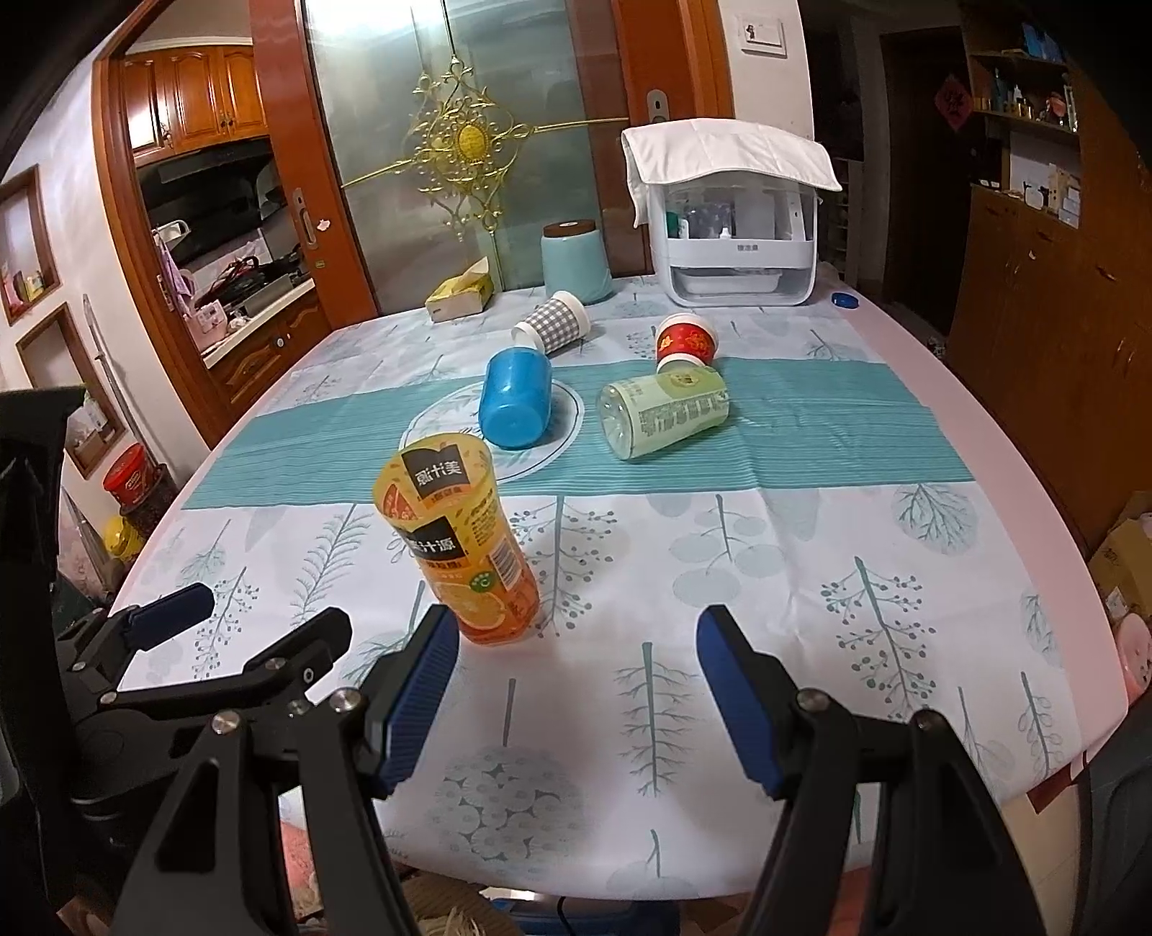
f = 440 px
Q1. Work out how far the blue cup at (518, 381) is from the red-and-white cup at (685, 336). I need it in cm.
A1. 18 cm

Q2. How wide should I open the fingers to get around the blue cup at (518, 381), in cm?
A2. 7 cm

